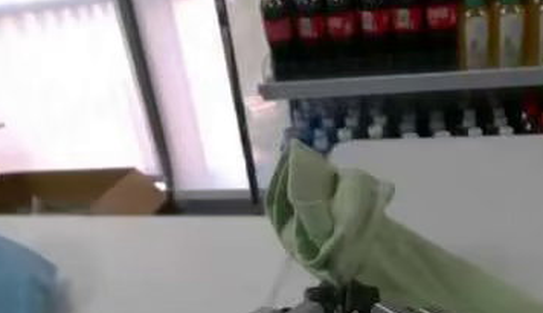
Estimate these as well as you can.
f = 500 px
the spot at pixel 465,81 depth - 105 cm
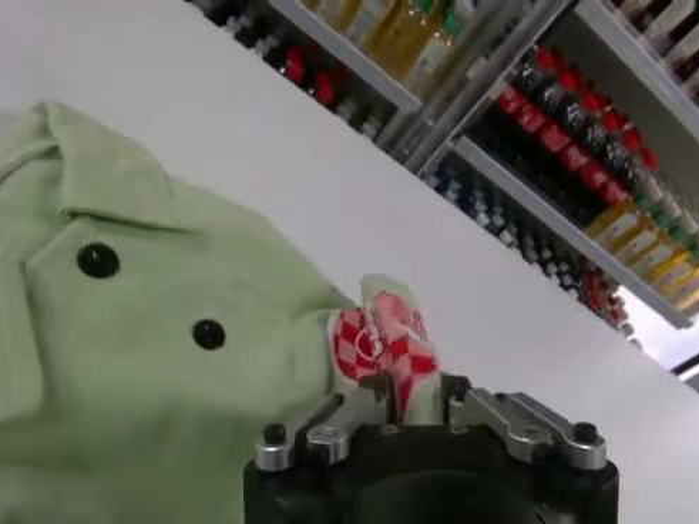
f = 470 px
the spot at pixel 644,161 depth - 103 cm
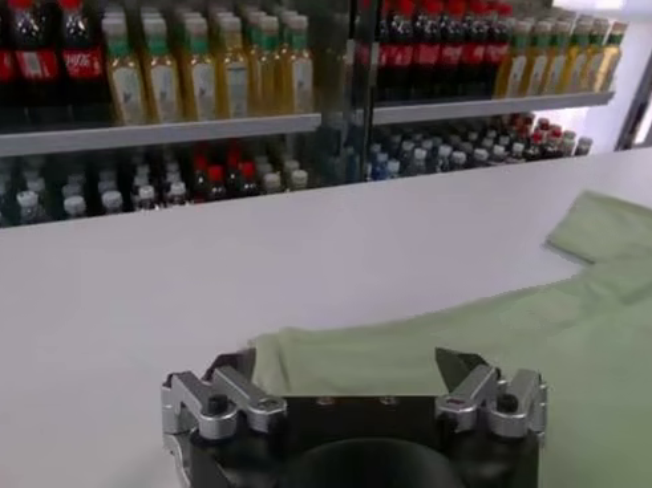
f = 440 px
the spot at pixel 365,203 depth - 48 cm
